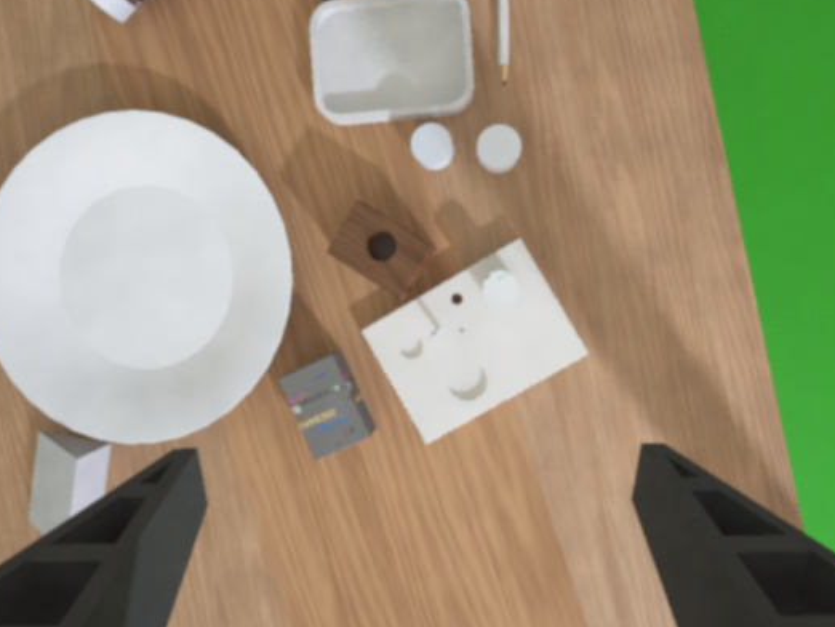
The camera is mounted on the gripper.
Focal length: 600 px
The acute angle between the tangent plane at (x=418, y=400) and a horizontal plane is 0°.
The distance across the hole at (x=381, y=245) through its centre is 0.8 in.
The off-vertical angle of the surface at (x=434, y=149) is 90°.
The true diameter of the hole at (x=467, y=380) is 1.1 in.
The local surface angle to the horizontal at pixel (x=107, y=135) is 23°.
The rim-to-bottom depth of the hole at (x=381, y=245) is 0.8 in.
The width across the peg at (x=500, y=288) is 0.9 in.
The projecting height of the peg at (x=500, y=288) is 0.7 in.
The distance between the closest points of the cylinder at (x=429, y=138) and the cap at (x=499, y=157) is 0.7 in.
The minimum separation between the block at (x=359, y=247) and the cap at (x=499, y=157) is 2.6 in.
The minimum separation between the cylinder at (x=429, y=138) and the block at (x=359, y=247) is 1.8 in.
